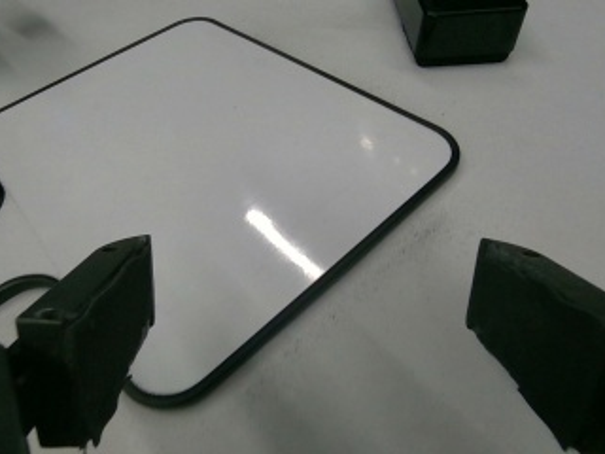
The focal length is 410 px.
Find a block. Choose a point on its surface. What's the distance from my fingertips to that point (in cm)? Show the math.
Where the fingertips would meet: at (302, 250), depth ≈ 11.2 cm
Block: at (462, 29), depth ≈ 20.0 cm
Forward = object depth - fingertip depth = 20.0 - 11.2 = 8.8 cm
Right of the fingertips ≈ 8.5 cm
Down from the fingertips ≈ -10.3 cm
Total distance = √(forward² + right² + down²) = √(8.8² + 8.5² + (-10.3)²) = 16.0 cm
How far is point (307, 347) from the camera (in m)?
0.130
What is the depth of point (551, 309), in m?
0.070
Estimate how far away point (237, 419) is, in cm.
11.9
